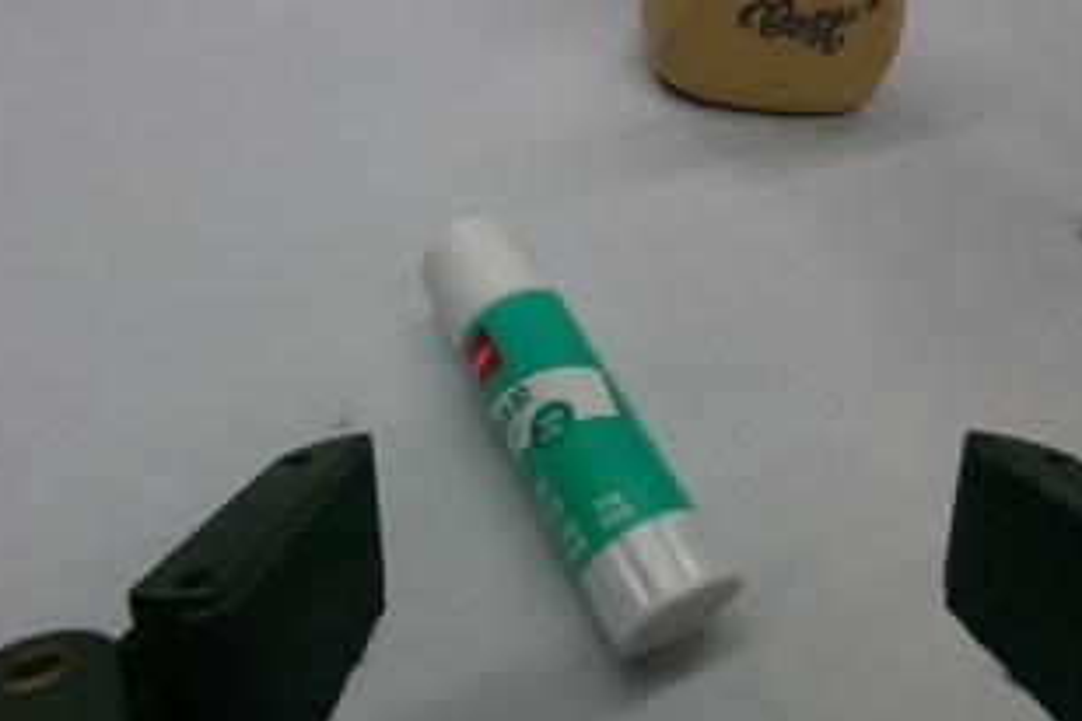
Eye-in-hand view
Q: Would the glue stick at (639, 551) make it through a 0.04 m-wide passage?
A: yes
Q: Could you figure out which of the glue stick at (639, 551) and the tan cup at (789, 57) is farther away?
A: the tan cup
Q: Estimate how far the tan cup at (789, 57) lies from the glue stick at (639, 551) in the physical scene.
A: 17 cm
